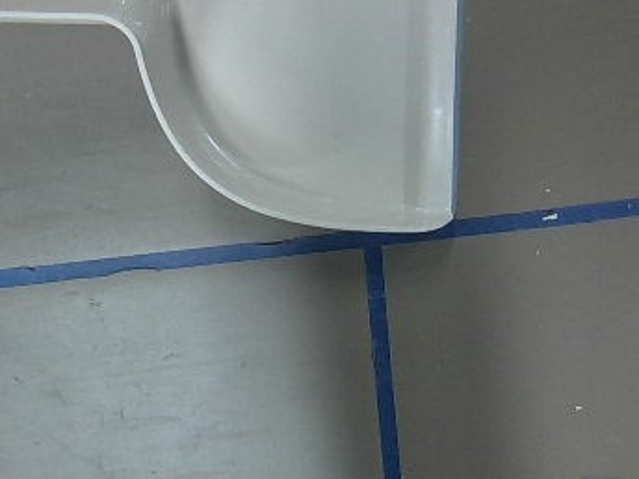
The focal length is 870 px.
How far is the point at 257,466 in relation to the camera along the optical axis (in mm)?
495

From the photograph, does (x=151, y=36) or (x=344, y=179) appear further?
(x=344, y=179)

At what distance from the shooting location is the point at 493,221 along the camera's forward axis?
48.5 centimetres

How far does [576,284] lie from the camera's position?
0.49m

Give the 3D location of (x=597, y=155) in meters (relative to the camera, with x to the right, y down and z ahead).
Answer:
(0.149, -0.045, 0.484)

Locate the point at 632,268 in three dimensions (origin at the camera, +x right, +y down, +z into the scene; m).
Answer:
(0.172, 0.016, 0.493)

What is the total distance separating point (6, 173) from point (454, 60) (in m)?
0.25

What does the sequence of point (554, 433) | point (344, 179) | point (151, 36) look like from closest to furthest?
point (151, 36)
point (344, 179)
point (554, 433)

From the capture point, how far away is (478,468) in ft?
1.65

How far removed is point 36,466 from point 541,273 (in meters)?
0.31

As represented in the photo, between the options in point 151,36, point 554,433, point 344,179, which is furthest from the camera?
point 554,433

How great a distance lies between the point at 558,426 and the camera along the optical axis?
503 millimetres

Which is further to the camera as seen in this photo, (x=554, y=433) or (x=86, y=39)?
(x=554, y=433)

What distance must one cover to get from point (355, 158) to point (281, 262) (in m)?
0.07

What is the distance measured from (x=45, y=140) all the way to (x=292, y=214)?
14.0 cm

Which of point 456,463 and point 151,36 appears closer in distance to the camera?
point 151,36

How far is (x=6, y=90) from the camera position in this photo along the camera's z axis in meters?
0.46

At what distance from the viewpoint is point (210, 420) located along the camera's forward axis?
1.604 feet

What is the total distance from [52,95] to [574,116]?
11.00 inches

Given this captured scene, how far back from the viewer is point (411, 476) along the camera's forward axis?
0.50 metres

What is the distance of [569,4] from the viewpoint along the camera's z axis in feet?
1.55

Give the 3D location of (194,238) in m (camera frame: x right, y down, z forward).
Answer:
(-0.069, -0.001, 0.475)

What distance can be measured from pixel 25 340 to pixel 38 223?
67 mm
